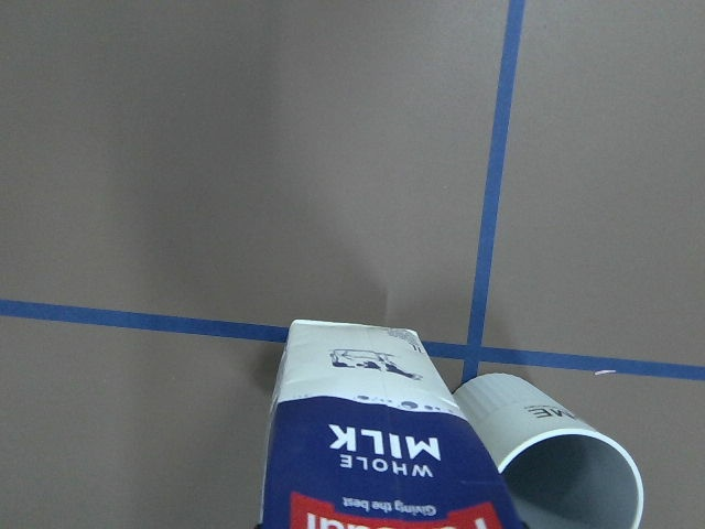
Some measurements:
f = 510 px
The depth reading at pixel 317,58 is 31.2cm.
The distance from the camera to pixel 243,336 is 32.6cm.
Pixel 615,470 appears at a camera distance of 26.8cm.
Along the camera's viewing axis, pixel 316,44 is 31.1cm out.
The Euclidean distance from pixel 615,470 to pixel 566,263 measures 13.0cm.
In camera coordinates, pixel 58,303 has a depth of 31.4cm.
